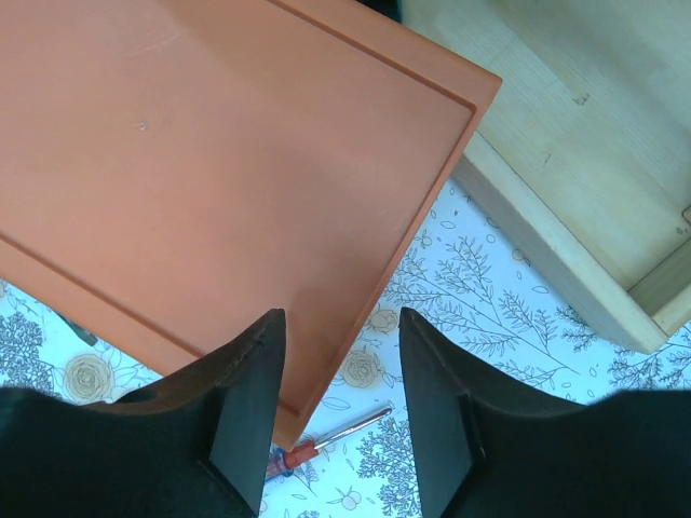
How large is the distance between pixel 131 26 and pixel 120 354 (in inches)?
9.38

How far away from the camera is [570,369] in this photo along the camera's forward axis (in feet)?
0.980

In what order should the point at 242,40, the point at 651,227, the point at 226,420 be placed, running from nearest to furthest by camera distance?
1. the point at 226,420
2. the point at 242,40
3. the point at 651,227

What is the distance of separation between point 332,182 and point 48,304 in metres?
0.123

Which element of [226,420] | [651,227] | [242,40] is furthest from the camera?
[651,227]

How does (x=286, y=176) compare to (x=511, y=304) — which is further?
(x=511, y=304)

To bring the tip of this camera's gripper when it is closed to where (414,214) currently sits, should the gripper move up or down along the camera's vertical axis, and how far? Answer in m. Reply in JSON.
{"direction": "up", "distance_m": 0.038}

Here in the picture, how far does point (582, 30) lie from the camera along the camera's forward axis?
293 millimetres

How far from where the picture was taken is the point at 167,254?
0.548 ft

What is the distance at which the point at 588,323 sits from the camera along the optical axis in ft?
0.956

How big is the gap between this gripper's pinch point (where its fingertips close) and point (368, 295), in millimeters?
19

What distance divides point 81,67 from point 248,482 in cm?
16.9

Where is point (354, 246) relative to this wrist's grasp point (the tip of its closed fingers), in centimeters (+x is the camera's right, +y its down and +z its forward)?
(0.5, -2.6, 1.4)

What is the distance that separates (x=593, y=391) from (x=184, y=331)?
0.280 m

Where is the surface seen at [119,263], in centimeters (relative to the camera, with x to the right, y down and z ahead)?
(-9.0, 0.0, 16.8)

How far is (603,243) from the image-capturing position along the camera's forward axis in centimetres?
29.3

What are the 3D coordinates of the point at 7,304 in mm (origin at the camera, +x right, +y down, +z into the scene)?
(-261, 32, 322)

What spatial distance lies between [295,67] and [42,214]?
117 millimetres

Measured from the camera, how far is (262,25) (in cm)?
16.4

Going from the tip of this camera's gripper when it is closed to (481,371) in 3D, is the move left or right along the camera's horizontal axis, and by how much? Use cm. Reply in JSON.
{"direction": "right", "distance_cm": 3.1}

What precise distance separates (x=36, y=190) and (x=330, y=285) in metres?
0.125

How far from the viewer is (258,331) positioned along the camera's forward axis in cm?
12.0

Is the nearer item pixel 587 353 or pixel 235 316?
pixel 235 316

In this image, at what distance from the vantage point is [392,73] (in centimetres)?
16.2

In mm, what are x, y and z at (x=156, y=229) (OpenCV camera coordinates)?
(-75, -14, 167)

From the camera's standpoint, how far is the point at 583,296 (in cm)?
26.3

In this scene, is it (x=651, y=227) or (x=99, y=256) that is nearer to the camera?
(x=99, y=256)
